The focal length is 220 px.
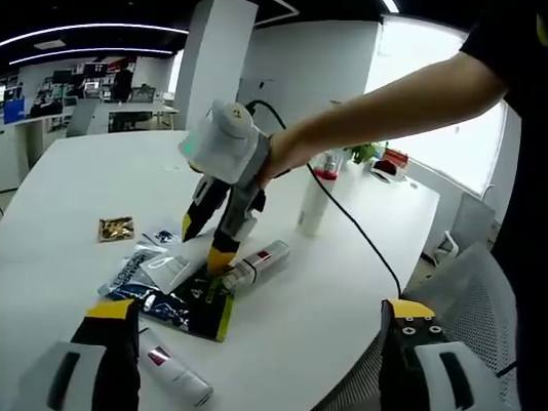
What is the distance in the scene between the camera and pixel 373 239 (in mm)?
473

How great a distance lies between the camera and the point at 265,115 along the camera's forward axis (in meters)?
3.36

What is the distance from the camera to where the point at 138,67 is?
14.616 feet

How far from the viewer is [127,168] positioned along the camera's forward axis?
1.633 ft

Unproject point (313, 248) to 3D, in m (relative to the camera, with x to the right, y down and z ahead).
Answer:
(0.073, 0.079, 0.390)

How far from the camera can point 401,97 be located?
18.0 cm

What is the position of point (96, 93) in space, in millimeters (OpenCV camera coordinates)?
(-2615, -1694, 2098)

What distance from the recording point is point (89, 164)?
0.46m

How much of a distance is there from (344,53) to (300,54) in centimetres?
75.5

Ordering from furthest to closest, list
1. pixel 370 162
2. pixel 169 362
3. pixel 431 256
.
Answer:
pixel 431 256, pixel 370 162, pixel 169 362

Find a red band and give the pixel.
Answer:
(157, 355)

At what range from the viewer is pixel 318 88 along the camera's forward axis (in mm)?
2678

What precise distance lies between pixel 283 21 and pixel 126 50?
15.856 feet

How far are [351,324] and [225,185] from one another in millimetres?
252

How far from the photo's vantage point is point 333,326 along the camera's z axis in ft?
0.79

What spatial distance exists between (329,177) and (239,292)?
0.24 m

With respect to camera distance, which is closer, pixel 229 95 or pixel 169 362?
pixel 169 362

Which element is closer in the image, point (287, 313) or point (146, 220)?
point (287, 313)
